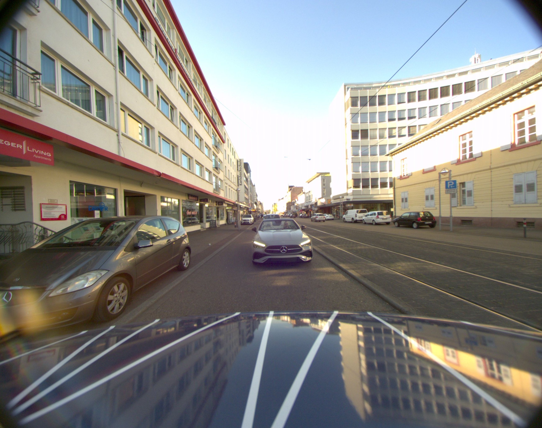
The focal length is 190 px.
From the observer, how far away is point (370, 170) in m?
37.2

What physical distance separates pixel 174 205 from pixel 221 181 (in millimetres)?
14928

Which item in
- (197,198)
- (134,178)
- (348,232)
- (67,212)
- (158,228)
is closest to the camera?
(158,228)

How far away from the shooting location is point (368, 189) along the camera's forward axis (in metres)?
37.2

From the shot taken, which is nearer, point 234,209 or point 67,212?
point 67,212

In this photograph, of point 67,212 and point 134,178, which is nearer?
point 67,212

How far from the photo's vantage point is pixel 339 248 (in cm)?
828

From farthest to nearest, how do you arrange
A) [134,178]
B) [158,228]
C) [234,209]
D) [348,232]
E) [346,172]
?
[346,172], [234,209], [348,232], [134,178], [158,228]

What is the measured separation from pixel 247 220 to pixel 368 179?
25.1 m

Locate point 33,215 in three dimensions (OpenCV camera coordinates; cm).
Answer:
(-662, -2, 527)

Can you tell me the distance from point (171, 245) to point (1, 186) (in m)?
5.05

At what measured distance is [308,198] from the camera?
75.4 m

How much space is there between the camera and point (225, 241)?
12231 mm

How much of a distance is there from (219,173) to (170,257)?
2259 cm

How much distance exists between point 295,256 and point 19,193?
7637mm

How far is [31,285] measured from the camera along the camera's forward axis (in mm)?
2500

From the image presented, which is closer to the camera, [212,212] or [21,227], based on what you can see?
[21,227]

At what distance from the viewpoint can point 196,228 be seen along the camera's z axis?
17.3 metres

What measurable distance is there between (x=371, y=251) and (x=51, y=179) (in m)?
11.1

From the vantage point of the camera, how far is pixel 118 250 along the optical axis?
325 centimetres

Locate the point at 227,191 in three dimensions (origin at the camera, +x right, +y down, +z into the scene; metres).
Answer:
(-7.48, -4.10, 31.81)

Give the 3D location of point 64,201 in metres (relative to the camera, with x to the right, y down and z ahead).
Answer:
(-6.64, -0.47, 6.09)

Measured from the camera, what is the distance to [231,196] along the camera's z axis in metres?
34.9
